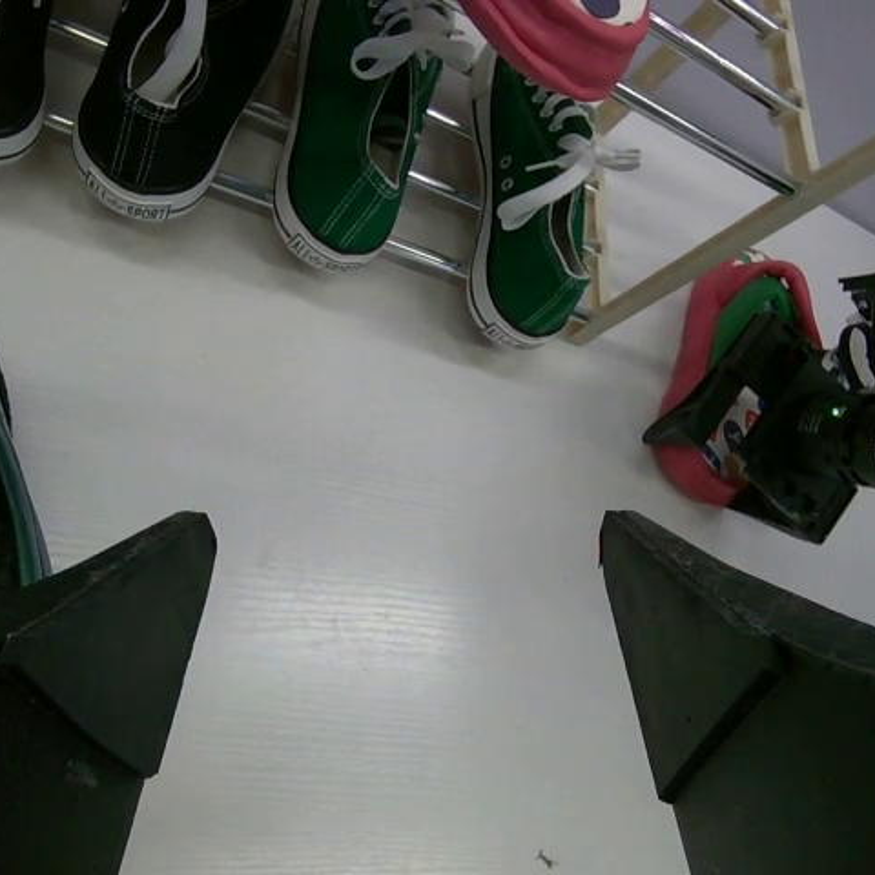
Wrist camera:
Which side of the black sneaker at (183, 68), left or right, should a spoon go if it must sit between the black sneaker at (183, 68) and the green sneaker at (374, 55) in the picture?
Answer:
right
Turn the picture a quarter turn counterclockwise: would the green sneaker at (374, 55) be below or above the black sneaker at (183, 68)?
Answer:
above
